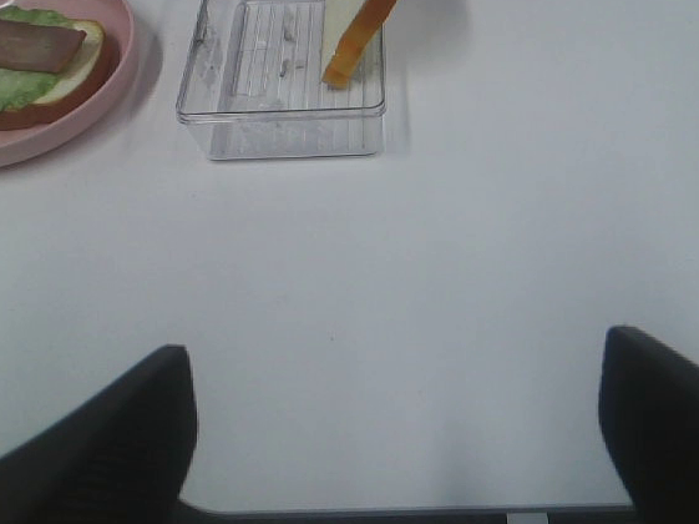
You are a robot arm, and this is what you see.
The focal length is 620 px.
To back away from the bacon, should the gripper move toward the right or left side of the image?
right
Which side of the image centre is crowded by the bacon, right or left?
left
